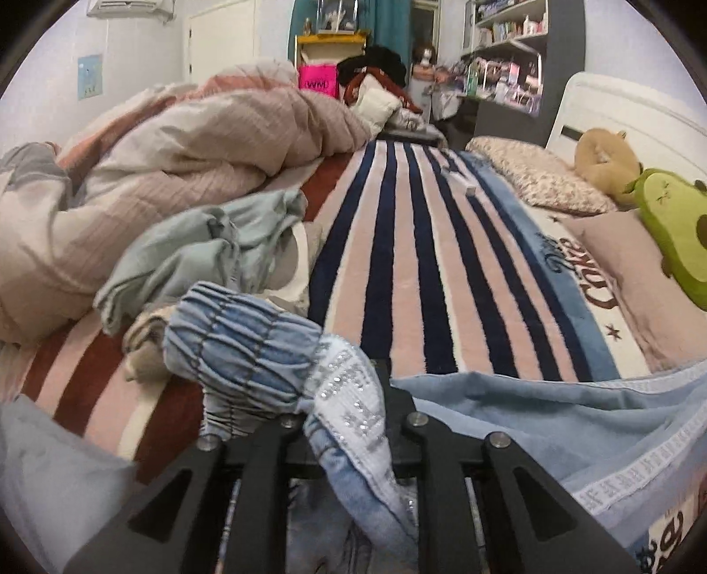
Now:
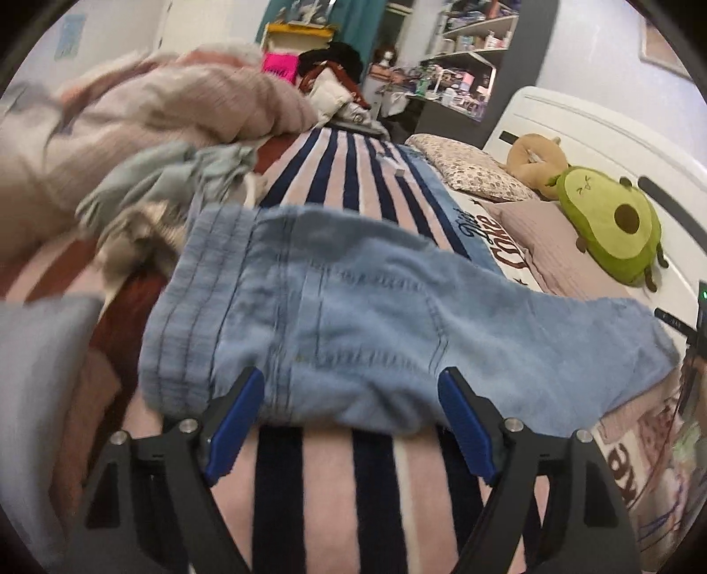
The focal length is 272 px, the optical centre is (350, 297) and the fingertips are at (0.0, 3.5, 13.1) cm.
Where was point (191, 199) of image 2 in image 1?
[224, 285]
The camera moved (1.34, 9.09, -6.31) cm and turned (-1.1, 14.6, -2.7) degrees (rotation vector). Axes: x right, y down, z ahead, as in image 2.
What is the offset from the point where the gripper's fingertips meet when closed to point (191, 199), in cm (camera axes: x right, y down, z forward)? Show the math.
In image 1: (224, 285)
Lens distortion: too large to triangulate
Estimated depth ≈ 24.8 cm
Right of the camera ≈ -17.6 cm
Down from the camera ≈ -10.8 cm
Offset = (right, down, depth) − fingertips = (-17.6, -10.8, 24.8) − (0.0, 3.5, 13.1) = (-17.6, -14.3, 11.7) cm
Between the fingers? no
